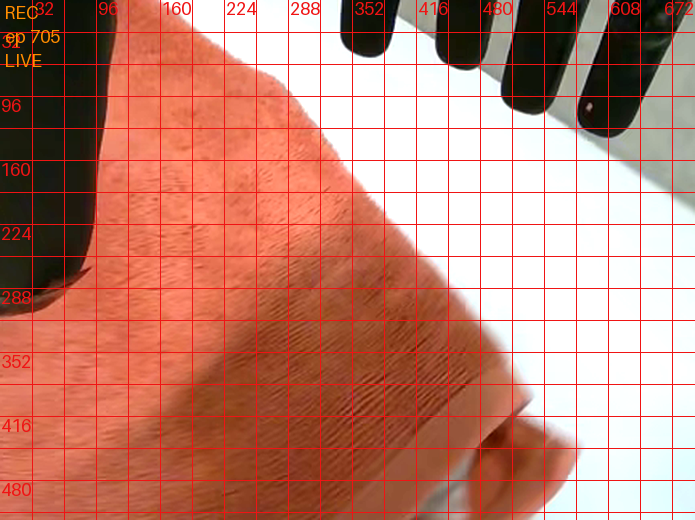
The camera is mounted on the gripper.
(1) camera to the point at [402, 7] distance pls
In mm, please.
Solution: 665 millimetres
